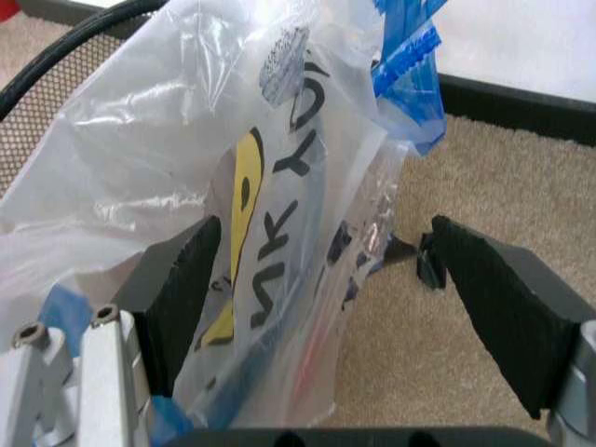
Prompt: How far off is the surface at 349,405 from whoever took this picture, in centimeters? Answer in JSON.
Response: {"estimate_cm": 34.6}

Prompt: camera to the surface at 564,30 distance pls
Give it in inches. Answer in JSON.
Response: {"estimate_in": 12.5}

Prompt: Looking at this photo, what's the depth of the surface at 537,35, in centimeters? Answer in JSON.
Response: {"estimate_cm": 32.9}

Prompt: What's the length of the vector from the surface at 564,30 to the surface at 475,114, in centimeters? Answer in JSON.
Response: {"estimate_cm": 11.5}

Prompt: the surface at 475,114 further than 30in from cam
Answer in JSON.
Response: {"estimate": false}

